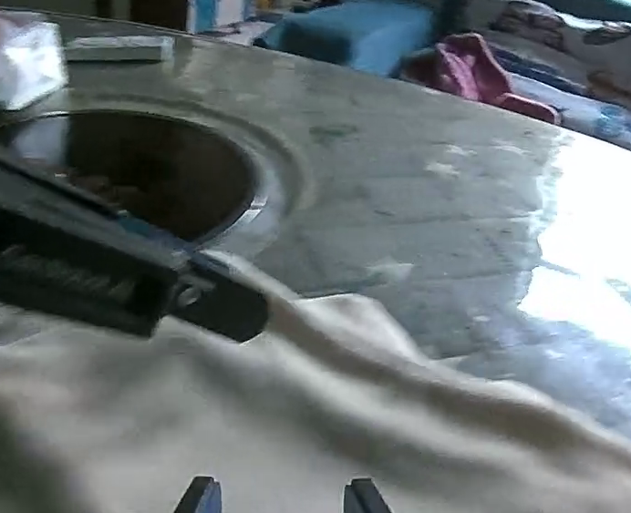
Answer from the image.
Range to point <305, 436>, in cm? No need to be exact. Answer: 20
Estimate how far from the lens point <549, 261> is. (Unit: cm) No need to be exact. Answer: 36
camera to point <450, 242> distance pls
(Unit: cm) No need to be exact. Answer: 36
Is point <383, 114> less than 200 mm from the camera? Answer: No
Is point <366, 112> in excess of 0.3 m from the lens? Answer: Yes
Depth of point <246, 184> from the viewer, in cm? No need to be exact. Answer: 40
